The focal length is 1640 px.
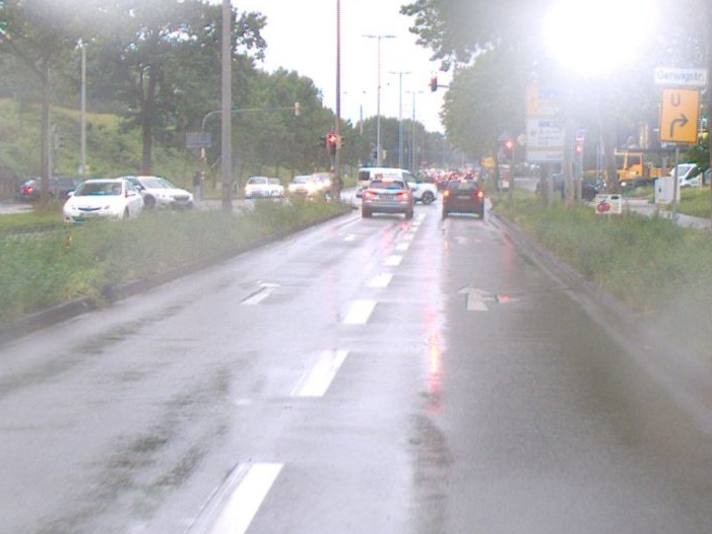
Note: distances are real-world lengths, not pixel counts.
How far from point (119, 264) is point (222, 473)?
37.7 feet

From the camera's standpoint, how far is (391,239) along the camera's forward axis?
60.5m

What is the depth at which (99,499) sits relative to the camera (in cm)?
803

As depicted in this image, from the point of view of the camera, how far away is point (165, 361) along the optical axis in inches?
540

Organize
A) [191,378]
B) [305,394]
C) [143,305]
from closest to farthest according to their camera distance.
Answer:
[305,394]
[191,378]
[143,305]

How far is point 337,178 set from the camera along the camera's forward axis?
74406mm

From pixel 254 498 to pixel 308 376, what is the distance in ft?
16.1

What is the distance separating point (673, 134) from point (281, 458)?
14.7m

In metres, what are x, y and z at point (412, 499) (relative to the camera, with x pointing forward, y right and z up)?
(8.11, 0.28, -1.09)

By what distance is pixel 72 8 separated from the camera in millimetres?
53322

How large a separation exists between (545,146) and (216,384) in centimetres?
5399

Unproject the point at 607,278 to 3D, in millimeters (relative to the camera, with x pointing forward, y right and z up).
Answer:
(22695, 3502, -157)

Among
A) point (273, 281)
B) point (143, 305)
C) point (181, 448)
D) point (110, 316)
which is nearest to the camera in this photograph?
point (181, 448)

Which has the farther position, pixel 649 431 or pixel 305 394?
pixel 649 431

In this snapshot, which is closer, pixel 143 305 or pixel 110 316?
pixel 110 316

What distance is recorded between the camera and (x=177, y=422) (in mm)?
10430

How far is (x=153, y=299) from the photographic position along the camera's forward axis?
20.5 metres

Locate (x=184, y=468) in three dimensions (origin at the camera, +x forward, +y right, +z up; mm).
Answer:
(8797, -894, -1007)

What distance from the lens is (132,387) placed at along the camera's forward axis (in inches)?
492

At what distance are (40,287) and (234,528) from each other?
397 inches

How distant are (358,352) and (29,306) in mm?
3780

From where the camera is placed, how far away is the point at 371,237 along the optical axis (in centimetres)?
6064

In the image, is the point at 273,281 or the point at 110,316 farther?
the point at 273,281
